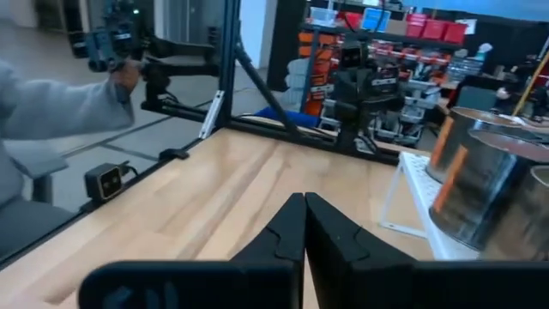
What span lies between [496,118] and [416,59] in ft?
6.560

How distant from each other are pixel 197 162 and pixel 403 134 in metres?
2.097

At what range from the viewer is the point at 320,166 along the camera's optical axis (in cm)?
68.8

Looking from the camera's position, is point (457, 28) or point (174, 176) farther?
point (457, 28)

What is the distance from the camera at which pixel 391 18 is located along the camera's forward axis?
6.630ft

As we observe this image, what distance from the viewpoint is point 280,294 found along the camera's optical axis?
0.036m

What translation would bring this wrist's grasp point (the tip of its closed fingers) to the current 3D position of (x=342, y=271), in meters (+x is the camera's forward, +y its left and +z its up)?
(-0.048, -0.004, -0.007)

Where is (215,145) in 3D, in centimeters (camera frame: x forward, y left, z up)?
(71.3, 15.2, 2.7)

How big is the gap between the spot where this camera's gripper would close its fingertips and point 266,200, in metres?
0.414

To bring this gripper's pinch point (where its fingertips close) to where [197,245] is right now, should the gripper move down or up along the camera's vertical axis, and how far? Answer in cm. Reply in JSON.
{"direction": "down", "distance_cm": 10.8}

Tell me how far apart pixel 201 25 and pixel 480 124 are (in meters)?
5.893

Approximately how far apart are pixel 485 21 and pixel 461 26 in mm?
3071

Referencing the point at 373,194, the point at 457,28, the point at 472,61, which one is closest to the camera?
the point at 373,194

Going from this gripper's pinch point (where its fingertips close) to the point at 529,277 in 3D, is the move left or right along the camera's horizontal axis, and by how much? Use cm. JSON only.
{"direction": "right", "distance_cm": 2.1}

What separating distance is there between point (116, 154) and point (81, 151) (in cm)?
27.9

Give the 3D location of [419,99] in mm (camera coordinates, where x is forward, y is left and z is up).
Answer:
(2121, -1104, 431)

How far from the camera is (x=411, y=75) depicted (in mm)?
2122

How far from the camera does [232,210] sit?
1.553ft

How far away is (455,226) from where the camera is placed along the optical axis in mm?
248

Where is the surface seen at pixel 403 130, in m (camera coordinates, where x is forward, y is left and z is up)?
(2.296, -1.065, 0.210)

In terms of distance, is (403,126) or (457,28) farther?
(403,126)

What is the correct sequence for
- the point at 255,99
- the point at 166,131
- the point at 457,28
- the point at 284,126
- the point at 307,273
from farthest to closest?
the point at 255,99, the point at 166,131, the point at 457,28, the point at 284,126, the point at 307,273

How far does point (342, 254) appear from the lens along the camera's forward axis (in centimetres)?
6.1

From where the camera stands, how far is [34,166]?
0.715m

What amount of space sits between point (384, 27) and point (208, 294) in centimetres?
238.5

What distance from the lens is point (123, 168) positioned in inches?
19.19
